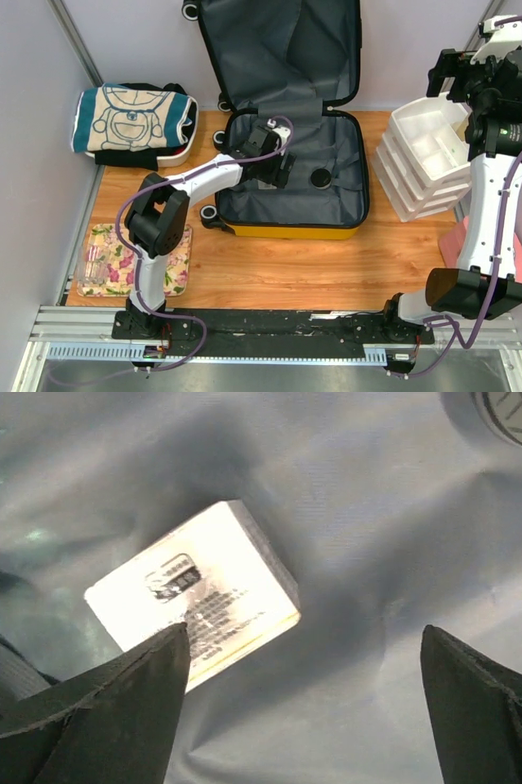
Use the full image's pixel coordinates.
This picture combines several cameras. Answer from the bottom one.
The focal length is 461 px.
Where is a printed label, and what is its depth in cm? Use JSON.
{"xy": [177, 576], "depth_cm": 14.9}
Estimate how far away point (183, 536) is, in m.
0.148
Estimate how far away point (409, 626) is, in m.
0.192
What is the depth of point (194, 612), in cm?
15.1
